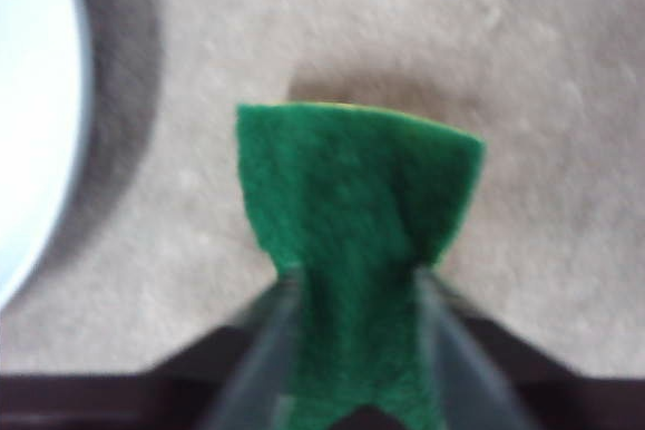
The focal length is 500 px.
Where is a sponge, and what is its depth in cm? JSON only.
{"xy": [357, 189], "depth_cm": 12.8}
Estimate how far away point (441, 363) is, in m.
0.106
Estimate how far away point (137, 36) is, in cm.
16.4
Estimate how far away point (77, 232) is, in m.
0.173
